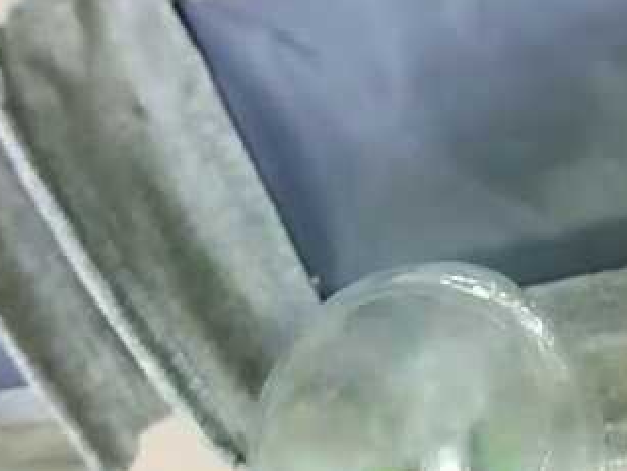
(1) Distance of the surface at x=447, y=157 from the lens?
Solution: ~27.9 centimetres
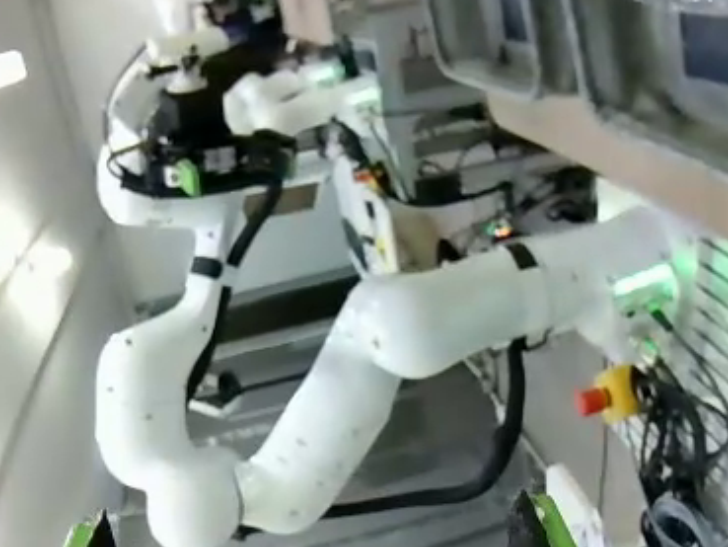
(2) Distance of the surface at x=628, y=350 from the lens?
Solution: ~87.9 centimetres
